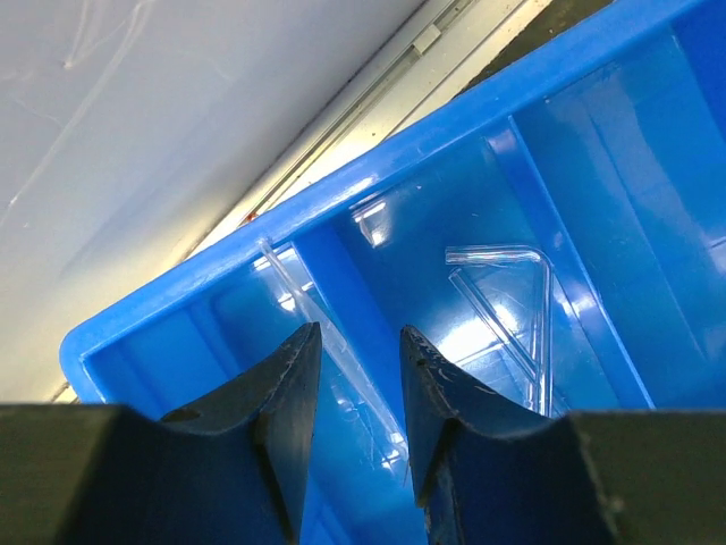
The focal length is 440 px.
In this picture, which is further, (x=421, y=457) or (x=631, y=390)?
(x=631, y=390)

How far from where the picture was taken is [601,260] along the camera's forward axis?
7.80 inches

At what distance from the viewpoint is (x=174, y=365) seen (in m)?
0.191

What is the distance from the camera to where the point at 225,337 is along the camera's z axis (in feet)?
0.749

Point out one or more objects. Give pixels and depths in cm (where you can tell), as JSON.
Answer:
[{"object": "blue divided tray", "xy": [431, 141], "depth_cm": 12.2}, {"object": "bent tube", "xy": [499, 253], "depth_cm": 20.3}, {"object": "straight tube", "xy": [285, 276]}]

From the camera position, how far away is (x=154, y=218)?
19.2cm

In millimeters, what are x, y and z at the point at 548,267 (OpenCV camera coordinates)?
(83, -4, 200)

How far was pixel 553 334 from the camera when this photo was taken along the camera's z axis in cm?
20.6

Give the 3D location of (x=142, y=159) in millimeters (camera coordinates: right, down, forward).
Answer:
(-73, -38, 144)

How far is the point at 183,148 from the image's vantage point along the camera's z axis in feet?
0.517

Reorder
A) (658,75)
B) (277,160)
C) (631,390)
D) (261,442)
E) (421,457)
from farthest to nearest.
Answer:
(277,160), (631,390), (658,75), (421,457), (261,442)

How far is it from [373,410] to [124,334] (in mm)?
128

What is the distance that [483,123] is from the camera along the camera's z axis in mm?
119

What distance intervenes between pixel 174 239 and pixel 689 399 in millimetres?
266

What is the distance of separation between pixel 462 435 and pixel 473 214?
150 millimetres

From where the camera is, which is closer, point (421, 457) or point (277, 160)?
point (421, 457)

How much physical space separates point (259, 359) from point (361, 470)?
0.082 meters

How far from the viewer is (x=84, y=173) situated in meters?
0.126
